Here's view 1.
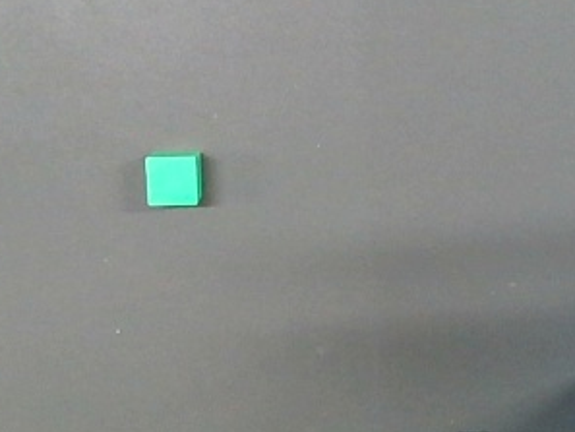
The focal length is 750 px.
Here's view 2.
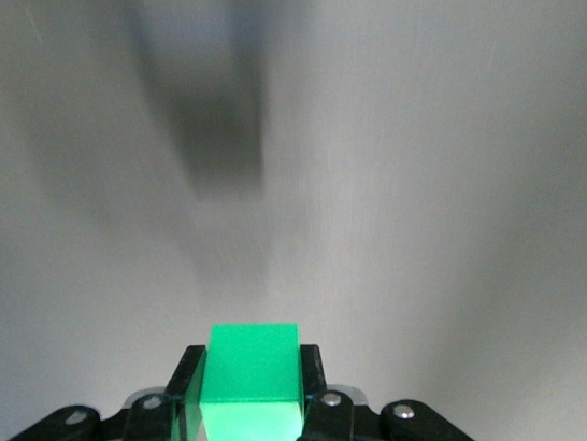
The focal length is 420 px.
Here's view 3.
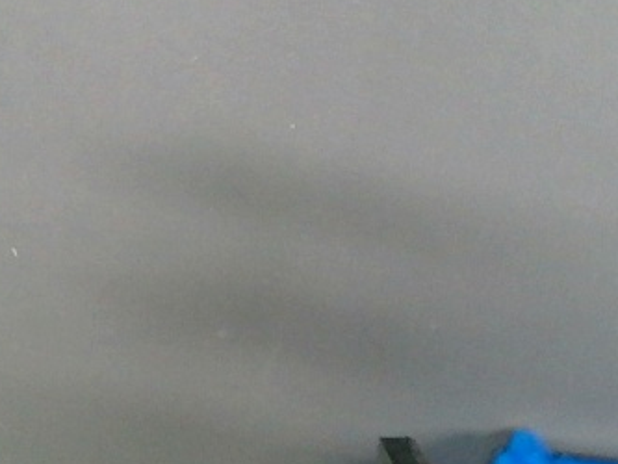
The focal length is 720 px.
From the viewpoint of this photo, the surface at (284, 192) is 0.500 m away.
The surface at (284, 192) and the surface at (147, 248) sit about 0.104 m from each other.
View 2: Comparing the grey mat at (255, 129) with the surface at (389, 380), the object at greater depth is the surface at (389, 380).
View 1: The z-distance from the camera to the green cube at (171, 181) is 0.561 m.
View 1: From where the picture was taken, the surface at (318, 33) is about 0.550 m away.
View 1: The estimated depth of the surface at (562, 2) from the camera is 0.549 m.
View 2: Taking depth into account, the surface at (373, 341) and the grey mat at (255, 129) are 0.179 m apart.
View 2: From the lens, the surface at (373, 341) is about 0.296 m away.
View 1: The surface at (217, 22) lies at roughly 0.548 m from the camera.
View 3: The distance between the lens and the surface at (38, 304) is 0.499 m.
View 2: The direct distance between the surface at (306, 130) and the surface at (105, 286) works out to 0.159 m.
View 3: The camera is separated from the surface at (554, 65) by 0.499 m.
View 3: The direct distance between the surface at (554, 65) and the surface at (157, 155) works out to 0.271 m.
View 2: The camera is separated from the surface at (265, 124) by 0.195 m.
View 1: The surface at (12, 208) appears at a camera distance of 0.570 m.
